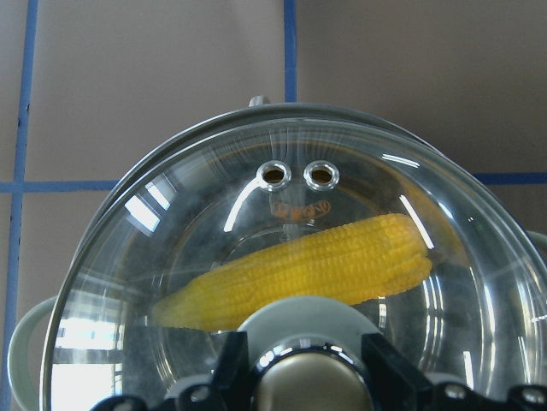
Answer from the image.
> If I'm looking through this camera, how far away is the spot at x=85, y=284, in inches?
8.0in
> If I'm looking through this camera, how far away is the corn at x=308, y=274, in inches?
9.3in
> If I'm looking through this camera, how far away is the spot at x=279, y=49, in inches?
13.9in
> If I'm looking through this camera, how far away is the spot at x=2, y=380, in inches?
13.0in
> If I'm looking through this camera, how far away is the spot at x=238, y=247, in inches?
9.5in
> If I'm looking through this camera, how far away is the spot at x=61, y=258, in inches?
13.4in
